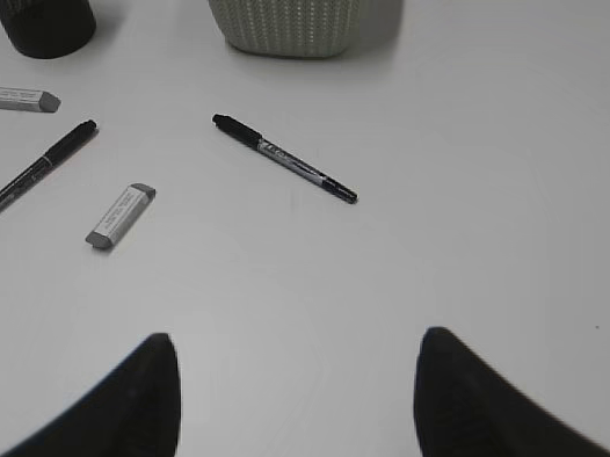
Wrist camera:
[request] sideways offset the pen near (227,124) vs gripper
I need it in mm. No need to be exact.
[reply] 51 millimetres left
[request] How far is the pen near (227,124) in front of your fingers, counting only the gripper's forward direction? I need it in mm. No need to be exact.
[reply] around 363 millimetres
